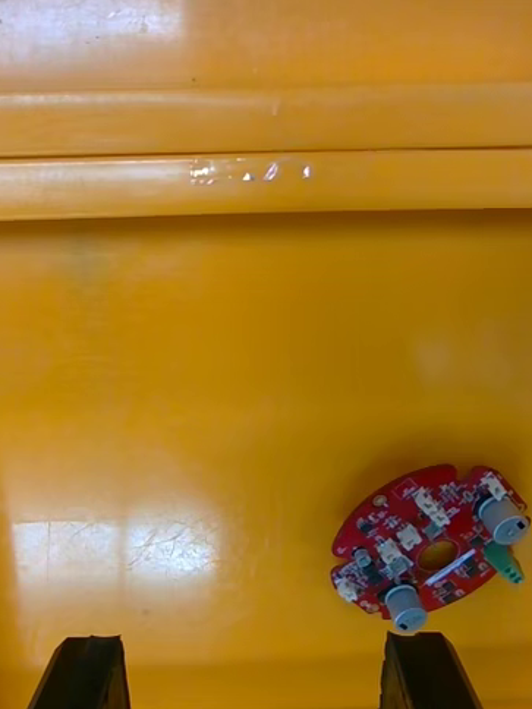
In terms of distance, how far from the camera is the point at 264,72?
0.203 metres

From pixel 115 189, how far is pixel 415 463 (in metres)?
0.174

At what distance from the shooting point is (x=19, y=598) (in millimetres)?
267

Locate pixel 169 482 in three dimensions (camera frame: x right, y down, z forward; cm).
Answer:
(-4.3, 5.7, 25.1)

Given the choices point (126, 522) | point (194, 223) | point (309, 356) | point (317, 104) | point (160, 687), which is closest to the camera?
point (317, 104)

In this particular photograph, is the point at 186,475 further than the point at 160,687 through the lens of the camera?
No

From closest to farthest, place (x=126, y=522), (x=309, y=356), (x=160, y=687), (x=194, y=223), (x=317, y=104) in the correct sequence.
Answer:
(x=317, y=104)
(x=194, y=223)
(x=309, y=356)
(x=126, y=522)
(x=160, y=687)

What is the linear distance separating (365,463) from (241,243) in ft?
0.362

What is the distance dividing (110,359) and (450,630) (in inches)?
8.62

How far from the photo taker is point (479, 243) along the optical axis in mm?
224

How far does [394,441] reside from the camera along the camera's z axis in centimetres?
25.1

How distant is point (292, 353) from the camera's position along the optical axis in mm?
235

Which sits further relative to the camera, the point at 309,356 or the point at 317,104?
the point at 309,356

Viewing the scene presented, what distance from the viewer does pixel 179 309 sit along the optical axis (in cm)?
22.6

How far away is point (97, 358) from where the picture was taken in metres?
0.230

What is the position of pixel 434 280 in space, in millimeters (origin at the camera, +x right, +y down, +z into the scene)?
(66, -29, 228)

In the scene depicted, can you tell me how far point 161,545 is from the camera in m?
0.261

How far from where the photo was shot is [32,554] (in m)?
0.259

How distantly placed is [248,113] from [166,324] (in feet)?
0.327

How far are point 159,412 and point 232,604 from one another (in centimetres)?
10.7

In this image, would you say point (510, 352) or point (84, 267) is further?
point (510, 352)

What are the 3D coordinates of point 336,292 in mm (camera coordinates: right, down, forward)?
(27, -24, 228)

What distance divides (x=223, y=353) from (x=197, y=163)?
0.313 feet
